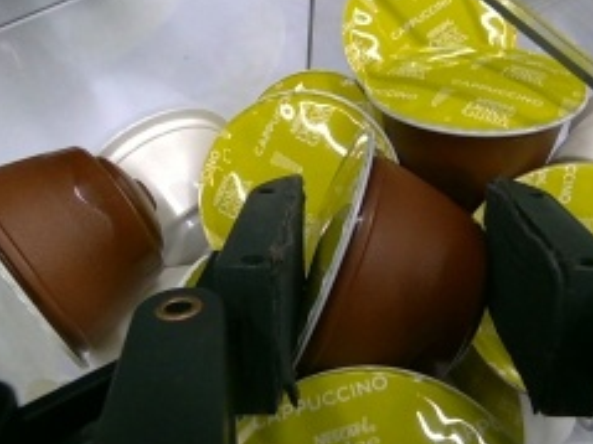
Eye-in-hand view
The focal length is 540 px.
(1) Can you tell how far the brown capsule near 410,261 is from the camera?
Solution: 89 millimeters
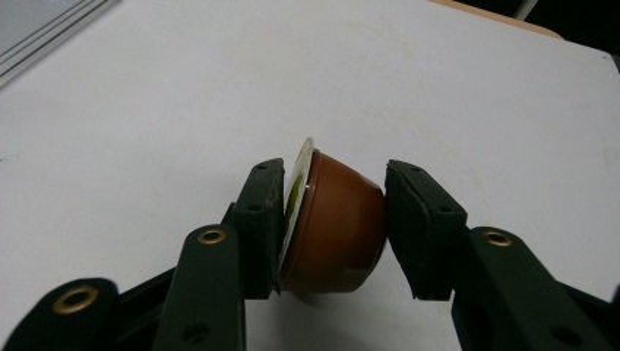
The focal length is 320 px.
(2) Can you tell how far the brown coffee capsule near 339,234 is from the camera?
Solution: 89 millimeters
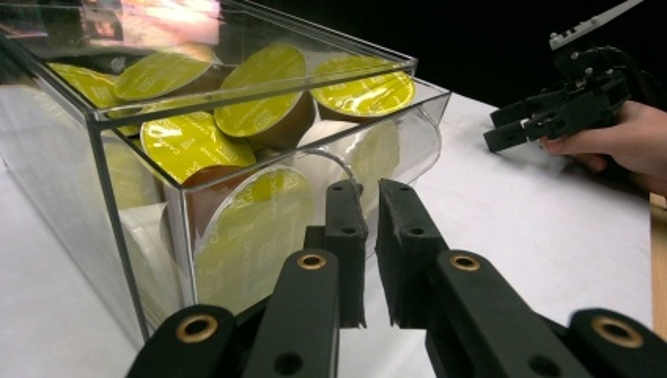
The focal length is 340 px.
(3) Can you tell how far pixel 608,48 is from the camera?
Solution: 342 millimeters
